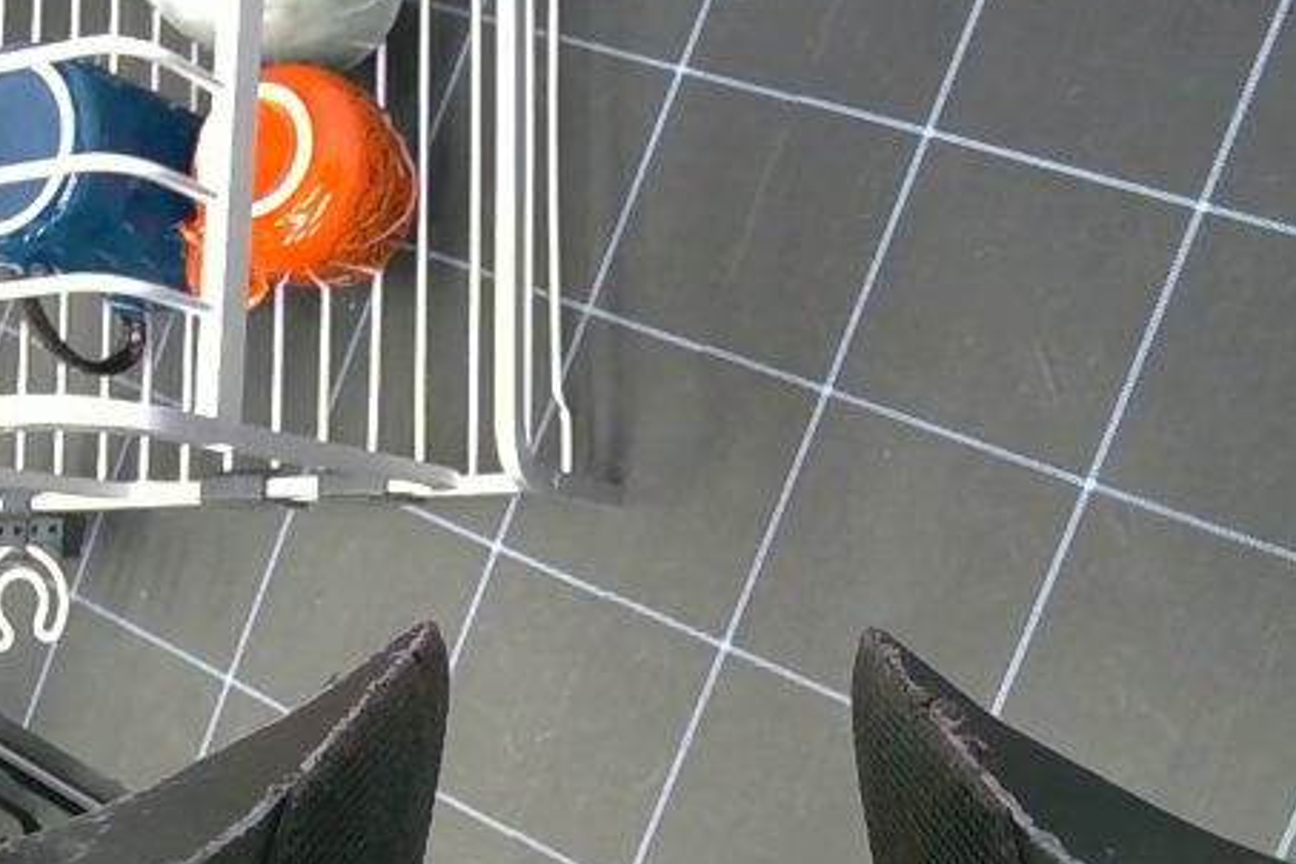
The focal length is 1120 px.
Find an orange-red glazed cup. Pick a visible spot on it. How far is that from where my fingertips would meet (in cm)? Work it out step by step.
Where the fingertips would meet: at (646, 647), depth ~ 14.9 cm
Orange-red glazed cup: at (336, 175), depth ~ 41.1 cm
Ahead = object depth - fingertip depth = 41.1 - 14.9 = 26.2 cm
Right of the fingertips ~ -11.9 cm
Down from the fingertips ~ -14.1 cm
Distance = sqrt(ahead**2 + right**2 + down**2) = sqrt(26.2**2 + (-11.9)**2 + (-14.1)**2) = 32.0 cm
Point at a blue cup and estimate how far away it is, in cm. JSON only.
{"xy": [70, 224], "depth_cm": 41.4}
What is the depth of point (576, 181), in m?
0.48
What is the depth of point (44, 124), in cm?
40.9
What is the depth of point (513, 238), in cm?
39.3
